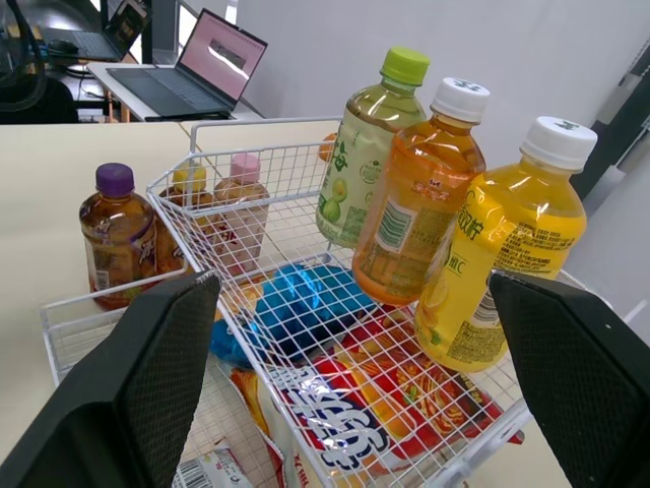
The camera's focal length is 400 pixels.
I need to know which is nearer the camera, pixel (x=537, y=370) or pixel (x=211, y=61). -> Pixel (x=537, y=370).
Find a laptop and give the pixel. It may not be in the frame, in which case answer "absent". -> (x=218, y=66)
